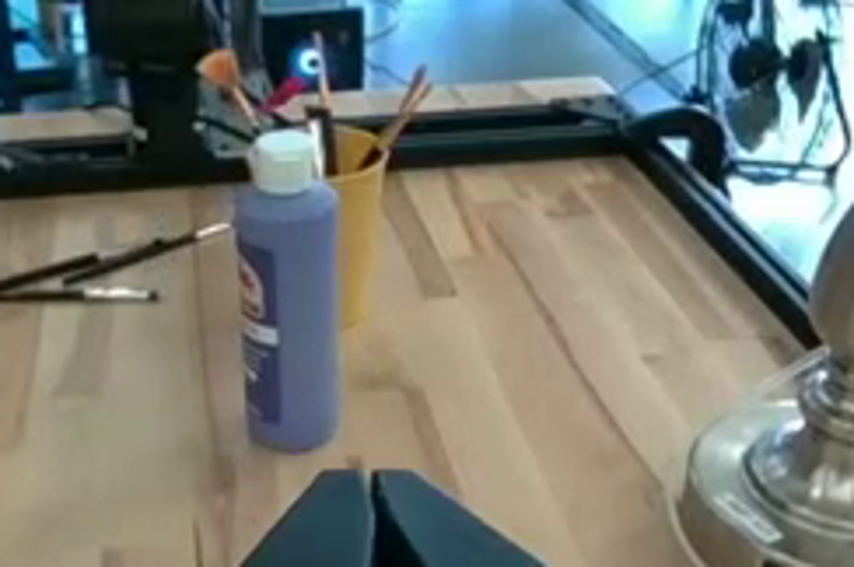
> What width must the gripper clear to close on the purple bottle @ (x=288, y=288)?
0.048 metres.
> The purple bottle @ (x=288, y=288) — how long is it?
0.170 metres.
